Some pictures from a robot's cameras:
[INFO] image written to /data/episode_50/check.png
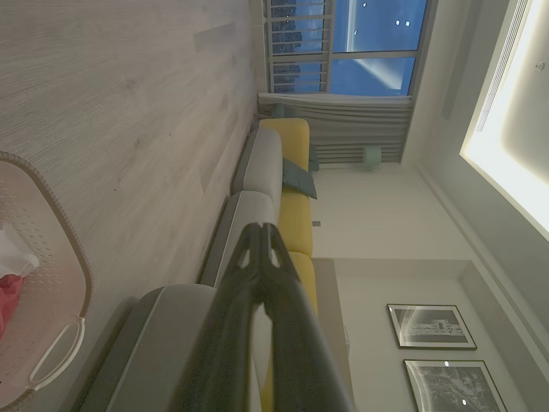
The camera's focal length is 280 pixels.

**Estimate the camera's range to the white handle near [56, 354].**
0.40 metres

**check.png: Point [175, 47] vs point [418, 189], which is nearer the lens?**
Point [175, 47]

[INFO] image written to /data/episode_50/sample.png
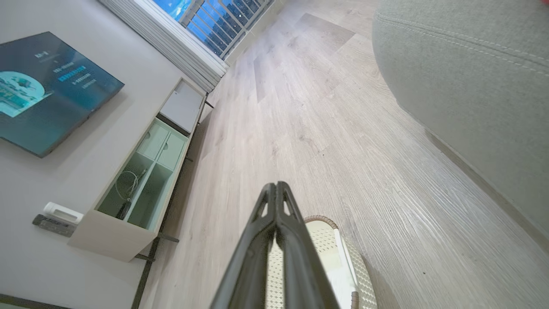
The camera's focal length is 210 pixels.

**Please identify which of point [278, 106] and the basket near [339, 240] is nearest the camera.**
The basket near [339, 240]

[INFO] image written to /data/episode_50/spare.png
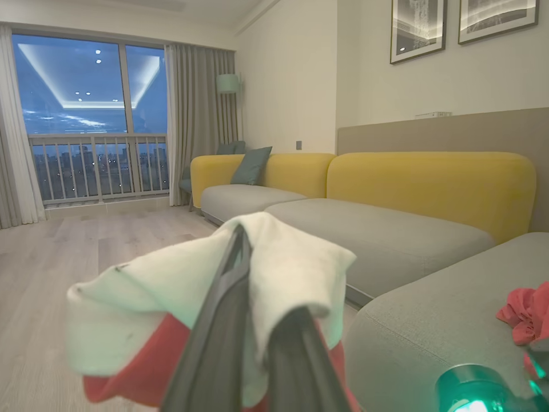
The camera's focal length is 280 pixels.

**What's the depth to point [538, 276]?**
0.70 metres

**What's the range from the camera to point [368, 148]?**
2.14 metres

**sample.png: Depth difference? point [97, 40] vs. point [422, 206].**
1.85 metres

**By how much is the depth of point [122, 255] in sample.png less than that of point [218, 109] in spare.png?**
2.52 metres

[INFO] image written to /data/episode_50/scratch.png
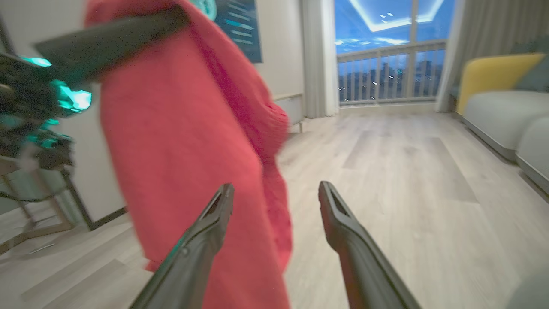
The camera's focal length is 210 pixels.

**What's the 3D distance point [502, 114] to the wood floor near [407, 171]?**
0.77 metres

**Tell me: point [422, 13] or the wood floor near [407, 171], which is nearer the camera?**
The wood floor near [407, 171]

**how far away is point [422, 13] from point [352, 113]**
1.69 metres

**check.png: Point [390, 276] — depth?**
2.81 metres

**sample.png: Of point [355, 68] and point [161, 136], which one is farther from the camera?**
Point [161, 136]

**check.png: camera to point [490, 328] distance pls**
2.37 metres

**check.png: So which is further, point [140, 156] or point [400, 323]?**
Point [400, 323]

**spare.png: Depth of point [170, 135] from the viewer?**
3.59 metres

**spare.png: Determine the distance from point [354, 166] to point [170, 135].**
2.62 metres

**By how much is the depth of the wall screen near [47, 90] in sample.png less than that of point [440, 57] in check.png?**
1.72 metres

